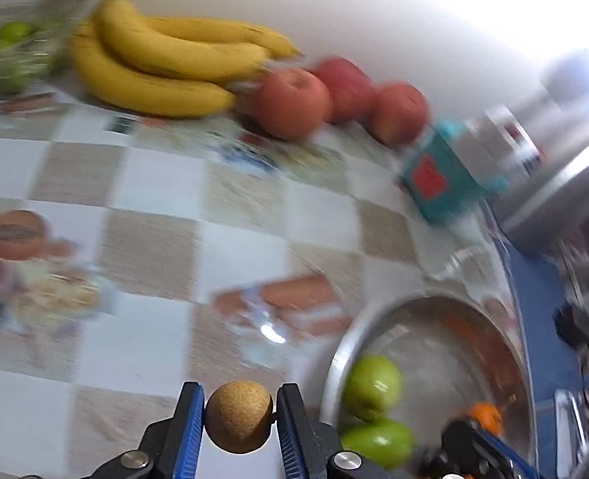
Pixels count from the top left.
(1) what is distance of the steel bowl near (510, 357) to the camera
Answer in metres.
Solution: Approximately 0.278 metres.
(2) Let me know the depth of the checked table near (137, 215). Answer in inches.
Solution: It's roughly 9.2 inches from the lens.
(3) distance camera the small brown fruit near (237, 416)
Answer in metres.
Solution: 0.101 metres or so.
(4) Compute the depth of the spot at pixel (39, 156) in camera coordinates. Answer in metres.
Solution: Roughly 0.228 metres.
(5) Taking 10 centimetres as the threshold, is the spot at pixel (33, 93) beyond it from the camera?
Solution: yes
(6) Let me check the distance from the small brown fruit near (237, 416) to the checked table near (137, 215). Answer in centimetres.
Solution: Straight line: 17.8 centimetres.
